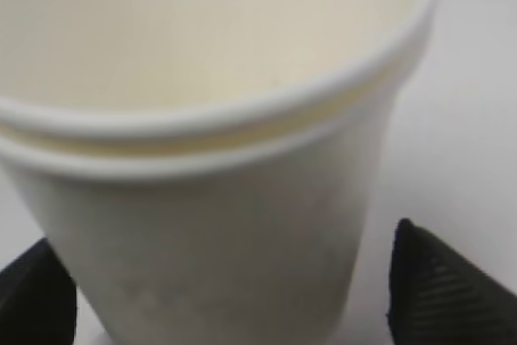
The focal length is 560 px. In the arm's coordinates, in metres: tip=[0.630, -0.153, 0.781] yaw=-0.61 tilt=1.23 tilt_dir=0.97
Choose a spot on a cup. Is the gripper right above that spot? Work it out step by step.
Cup: at (180, 67)
Going straight down, the gripper lands at: (232, 324)
Error right in the picture ≈ -0.010 m
Error up in the picture ≈ 0.036 m
Picture right, in the arm's axes = (cos(yaw), sin(yaw)) = (cos(-0.61), sin(-0.61)) = (0.820, -0.573)
Picture up, in the arm's axes = (-sin(yaw), cos(yaw)) = (0.573, 0.820)
Move = error right × picture right + error up × picture up = -0.010 × (0.820, -0.573) + 0.036 × (0.573, 0.820) = (0.012, 0.035) m
New position = tip + move = (0.630, -0.153) + (0.012, 0.035) = (0.642, -0.118) m
Length of the move = √(0.012² + 0.035²) = 0.037 m
Lined up (within 0.02 m)? 0.037 ≥ 0.02, so no
